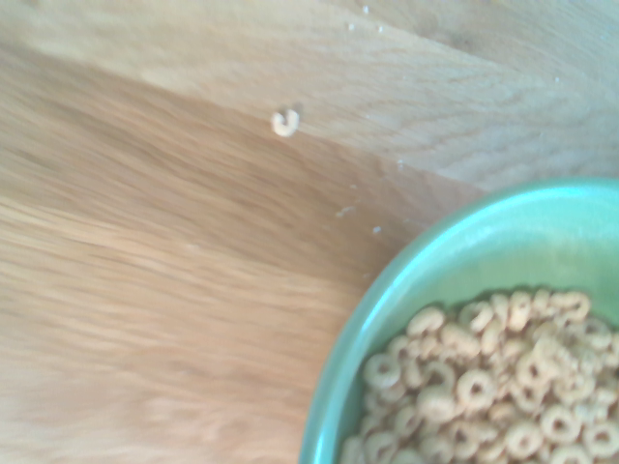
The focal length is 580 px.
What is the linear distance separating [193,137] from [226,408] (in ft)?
0.316

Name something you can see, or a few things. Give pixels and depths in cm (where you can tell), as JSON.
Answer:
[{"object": "cereal", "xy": [484, 388]}, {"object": "bare desk", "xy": [146, 291], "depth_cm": 20.1}]

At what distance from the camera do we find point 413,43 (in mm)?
235

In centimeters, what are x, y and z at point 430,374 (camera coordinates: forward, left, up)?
(20.5, -4.2, -4.9)

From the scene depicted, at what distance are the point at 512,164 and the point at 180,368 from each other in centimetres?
15.2

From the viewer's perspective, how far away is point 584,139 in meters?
0.250

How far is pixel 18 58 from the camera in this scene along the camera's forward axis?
20.0 cm

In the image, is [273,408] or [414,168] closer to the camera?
[273,408]

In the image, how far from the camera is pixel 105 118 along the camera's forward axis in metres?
0.204

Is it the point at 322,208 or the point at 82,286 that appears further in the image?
the point at 322,208

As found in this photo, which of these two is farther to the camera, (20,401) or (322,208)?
(322,208)

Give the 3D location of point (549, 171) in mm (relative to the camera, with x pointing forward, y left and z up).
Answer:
(245, -99, 26)

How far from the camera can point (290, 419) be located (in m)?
0.210

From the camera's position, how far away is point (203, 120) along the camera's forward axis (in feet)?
0.695

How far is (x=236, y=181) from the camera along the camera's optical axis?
8.36 inches

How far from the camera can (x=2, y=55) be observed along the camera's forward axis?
198 millimetres

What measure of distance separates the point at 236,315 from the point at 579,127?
0.539 ft

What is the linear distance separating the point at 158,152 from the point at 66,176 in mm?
31
